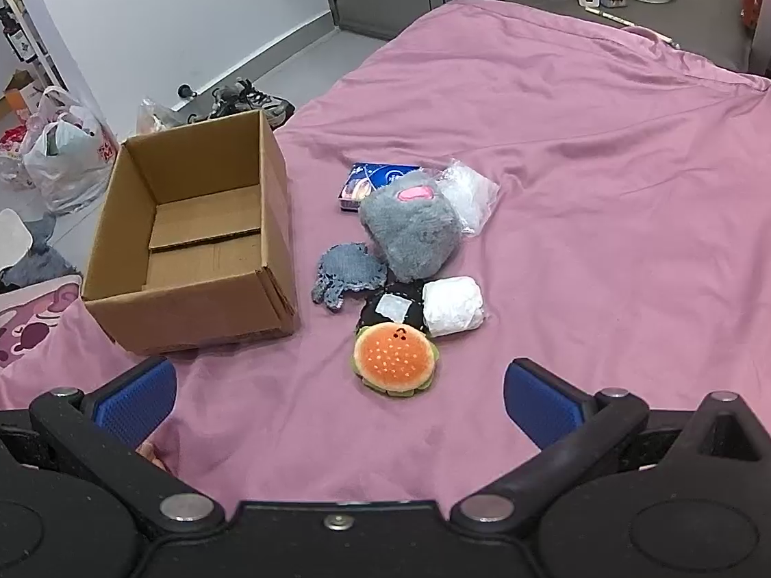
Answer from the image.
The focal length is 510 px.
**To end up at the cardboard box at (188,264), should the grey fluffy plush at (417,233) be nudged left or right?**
Left

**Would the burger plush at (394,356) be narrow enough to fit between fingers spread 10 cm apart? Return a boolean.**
True

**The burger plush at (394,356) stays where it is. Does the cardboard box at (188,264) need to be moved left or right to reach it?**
Right

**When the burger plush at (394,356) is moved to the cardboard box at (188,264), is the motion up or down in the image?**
Up

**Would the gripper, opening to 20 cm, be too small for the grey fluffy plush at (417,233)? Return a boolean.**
False

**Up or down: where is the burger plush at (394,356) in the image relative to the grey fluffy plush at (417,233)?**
Down

